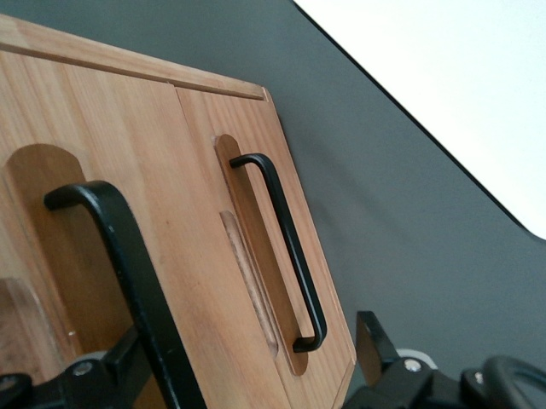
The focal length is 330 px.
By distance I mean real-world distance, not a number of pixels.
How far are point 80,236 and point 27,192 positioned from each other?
0.99 inches

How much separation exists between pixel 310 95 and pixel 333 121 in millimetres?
39

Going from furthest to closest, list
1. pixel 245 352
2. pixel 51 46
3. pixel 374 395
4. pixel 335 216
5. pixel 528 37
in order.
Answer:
pixel 335 216
pixel 528 37
pixel 245 352
pixel 51 46
pixel 374 395

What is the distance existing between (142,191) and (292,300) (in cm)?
16.1

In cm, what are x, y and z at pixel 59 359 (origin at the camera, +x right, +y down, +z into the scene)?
(-8.0, 5.7, 11.9)

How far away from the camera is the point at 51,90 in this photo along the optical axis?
14.5 cm

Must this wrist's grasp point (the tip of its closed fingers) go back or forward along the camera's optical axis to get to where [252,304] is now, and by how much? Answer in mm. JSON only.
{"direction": "forward", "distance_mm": 77}

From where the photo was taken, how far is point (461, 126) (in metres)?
0.296

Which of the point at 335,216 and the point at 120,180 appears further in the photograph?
the point at 335,216

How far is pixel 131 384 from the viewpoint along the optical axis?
113 millimetres

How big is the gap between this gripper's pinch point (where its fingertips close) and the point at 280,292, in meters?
0.113

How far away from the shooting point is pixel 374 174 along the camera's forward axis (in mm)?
339

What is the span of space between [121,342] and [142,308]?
1.5 centimetres

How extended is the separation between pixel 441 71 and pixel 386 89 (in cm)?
4.9

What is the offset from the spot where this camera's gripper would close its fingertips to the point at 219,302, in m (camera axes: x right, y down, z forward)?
(-0.026, 0.007, 0.048)

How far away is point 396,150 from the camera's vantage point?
32.5 cm

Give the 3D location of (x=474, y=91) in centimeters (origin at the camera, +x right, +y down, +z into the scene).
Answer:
(17.4, -10.0, 28.6)

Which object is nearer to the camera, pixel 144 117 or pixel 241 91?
pixel 144 117

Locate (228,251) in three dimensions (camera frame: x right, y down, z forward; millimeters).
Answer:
(-33, 32, 224)

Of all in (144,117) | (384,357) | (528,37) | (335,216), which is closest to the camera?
(384,357)

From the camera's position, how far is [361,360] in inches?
4.90

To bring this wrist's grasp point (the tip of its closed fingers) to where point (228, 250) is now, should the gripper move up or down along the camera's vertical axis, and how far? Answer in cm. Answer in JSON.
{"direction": "up", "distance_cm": 2.2}

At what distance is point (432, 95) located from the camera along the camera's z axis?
0.987 feet

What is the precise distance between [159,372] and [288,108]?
30.2 centimetres

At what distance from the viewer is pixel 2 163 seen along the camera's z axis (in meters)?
0.121

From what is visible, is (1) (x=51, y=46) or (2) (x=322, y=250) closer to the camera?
(1) (x=51, y=46)

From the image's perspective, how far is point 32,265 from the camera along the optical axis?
119 mm
